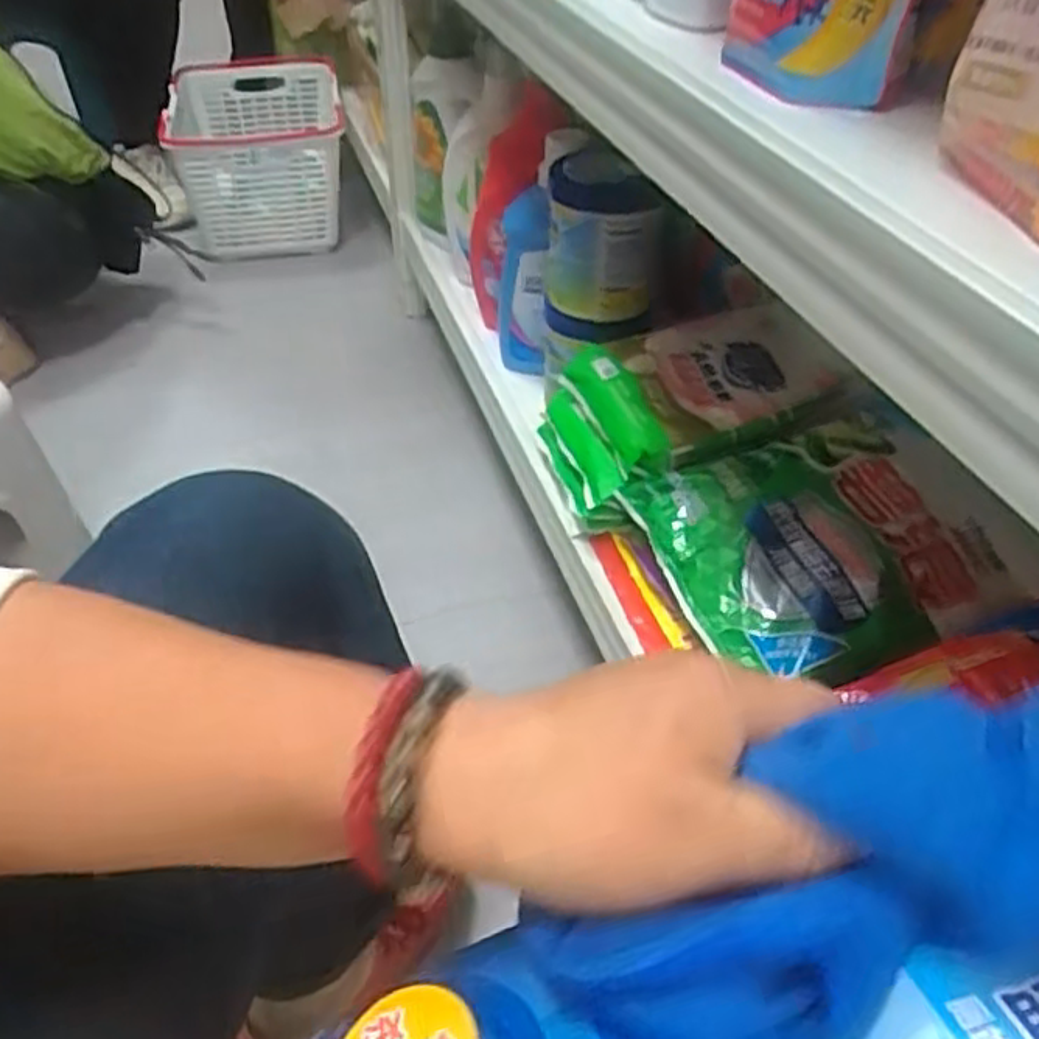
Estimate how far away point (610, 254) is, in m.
0.893
